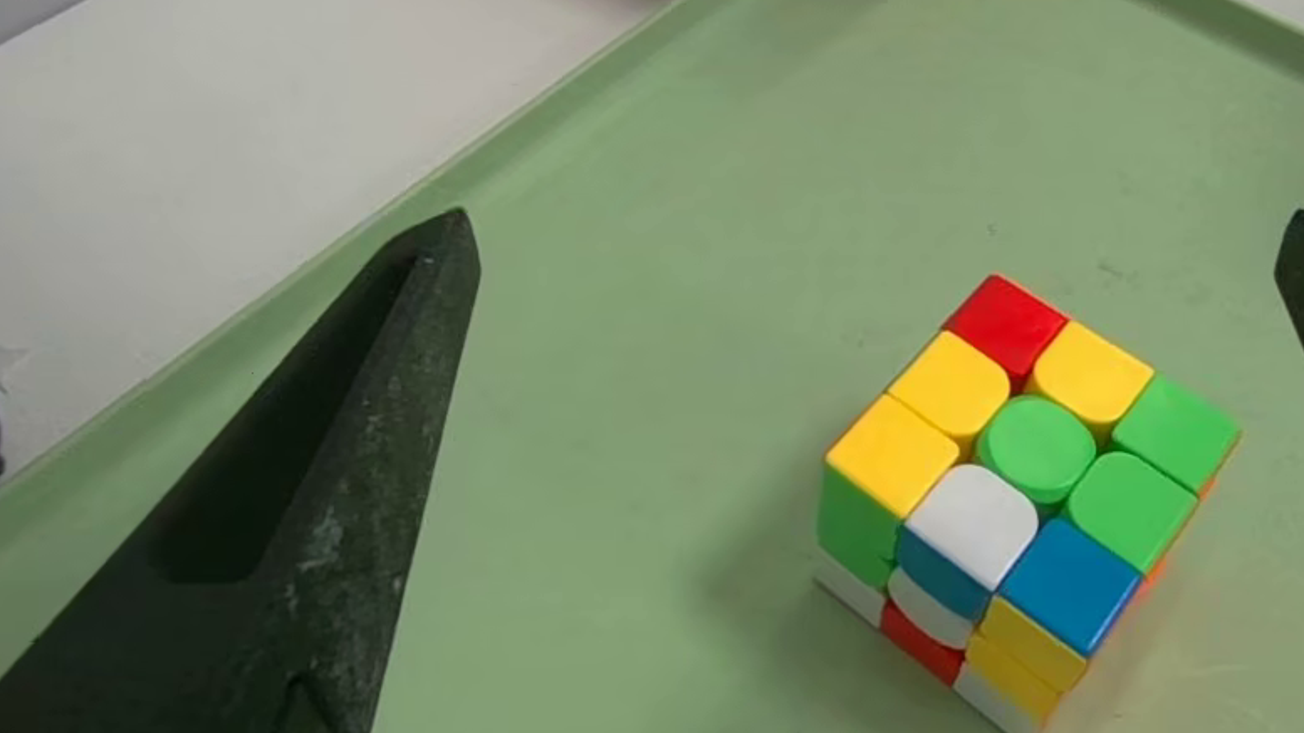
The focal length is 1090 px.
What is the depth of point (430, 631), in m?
0.226
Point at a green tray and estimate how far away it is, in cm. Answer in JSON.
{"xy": [944, 101], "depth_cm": 32.1}
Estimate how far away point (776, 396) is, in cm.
26.2
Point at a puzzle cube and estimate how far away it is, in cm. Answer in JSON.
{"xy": [1017, 478], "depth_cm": 18.7}
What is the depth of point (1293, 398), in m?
0.261
